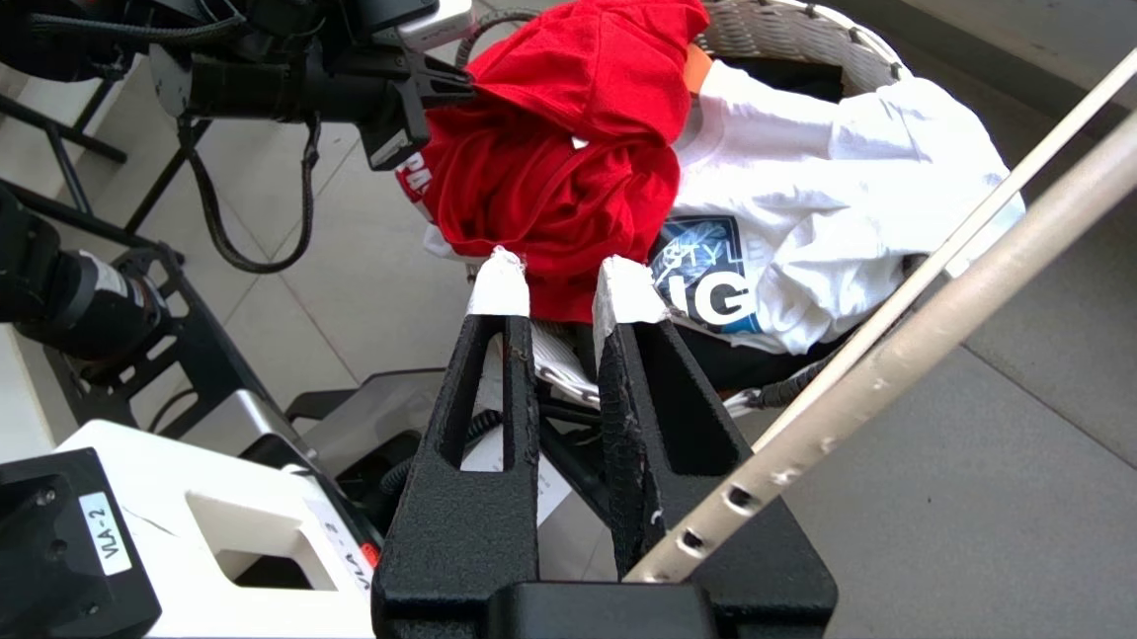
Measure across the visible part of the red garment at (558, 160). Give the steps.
Actual size ≈ 25.0 cm
Edges: (476, 255), (698, 1)
Apparent size = √((698 − 476)² + (255 − 1)²) = 337 px
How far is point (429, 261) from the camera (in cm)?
103.8
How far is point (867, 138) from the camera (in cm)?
41.8
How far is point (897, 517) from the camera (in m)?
0.675
